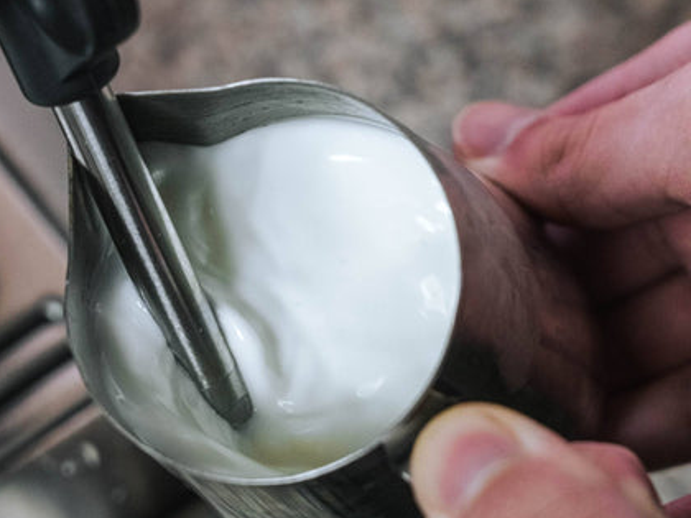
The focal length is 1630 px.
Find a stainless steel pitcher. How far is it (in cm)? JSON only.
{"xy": [476, 356], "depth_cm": 27.6}
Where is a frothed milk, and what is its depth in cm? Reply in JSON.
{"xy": [290, 295], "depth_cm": 31.4}
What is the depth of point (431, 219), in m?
0.303
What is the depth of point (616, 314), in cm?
42.8
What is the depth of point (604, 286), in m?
0.422
